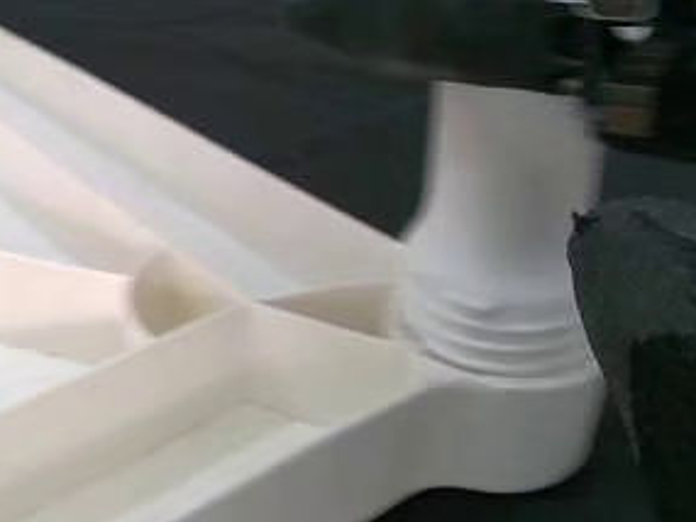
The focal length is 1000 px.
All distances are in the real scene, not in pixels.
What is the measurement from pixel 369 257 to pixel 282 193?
0.036m

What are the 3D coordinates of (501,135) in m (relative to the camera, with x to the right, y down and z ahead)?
(0.037, -0.030, 0.243)

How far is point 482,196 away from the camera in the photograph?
254 mm

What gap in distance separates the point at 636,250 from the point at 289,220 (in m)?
0.226

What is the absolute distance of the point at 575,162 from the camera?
9.75 inches

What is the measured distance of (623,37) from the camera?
206 mm

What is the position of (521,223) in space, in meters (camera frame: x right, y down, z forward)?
(0.043, -0.010, 0.255)

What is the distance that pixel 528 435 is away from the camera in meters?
0.267

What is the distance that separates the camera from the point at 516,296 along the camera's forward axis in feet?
0.859

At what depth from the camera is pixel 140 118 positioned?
36.7 centimetres

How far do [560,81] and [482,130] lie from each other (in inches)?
1.25

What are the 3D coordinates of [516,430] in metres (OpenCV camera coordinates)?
(0.042, 0.042, 0.266)

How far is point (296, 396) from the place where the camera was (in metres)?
0.277

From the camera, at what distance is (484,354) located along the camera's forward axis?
0.867ft

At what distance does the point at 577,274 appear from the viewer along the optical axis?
10.6cm
